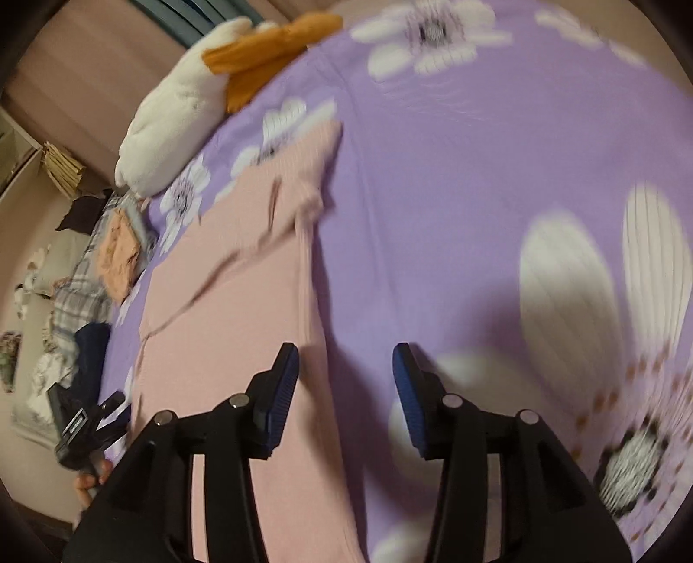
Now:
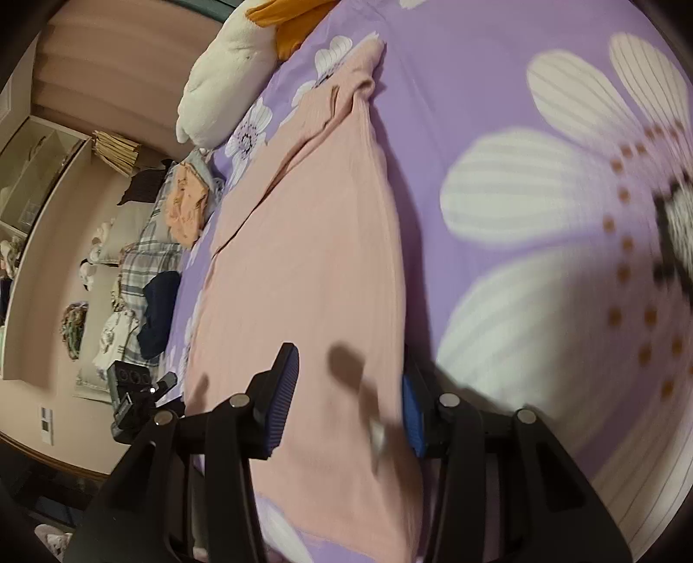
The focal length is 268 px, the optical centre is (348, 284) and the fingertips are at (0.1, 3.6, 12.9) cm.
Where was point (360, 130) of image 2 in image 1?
[299, 269]
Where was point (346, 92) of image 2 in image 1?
[288, 209]
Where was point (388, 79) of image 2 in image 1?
[338, 193]
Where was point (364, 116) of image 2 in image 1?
[305, 252]
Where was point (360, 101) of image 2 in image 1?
[303, 231]
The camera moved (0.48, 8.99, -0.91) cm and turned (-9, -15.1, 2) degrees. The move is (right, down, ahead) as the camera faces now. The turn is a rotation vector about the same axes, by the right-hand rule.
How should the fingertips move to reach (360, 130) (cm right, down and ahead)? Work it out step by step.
In image 1: (299, 269)
Lens distortion: too large to triangulate
Estimated depth: about 17.8 cm
Right of the camera: about 0.9 cm
Down from the camera: about -11.7 cm
From the fingertips = (right, down, depth) - fingertips = (0.9, -11.7, 17.8) - (0.1, 3.6, 12.9) = (0.8, -15.3, 4.9) cm
Between the fingers? no
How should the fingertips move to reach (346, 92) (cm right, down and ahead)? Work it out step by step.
In image 1: (288, 209)
Lens distortion: too large to triangulate
Estimated depth: about 21.9 cm
Right of the camera: about -0.2 cm
Down from the camera: about -19.3 cm
From the fingertips = (right, down, depth) - fingertips = (-0.2, -19.3, 21.9) - (0.1, 3.6, 12.9) = (-0.3, -22.9, 9.0) cm
Between the fingers? no
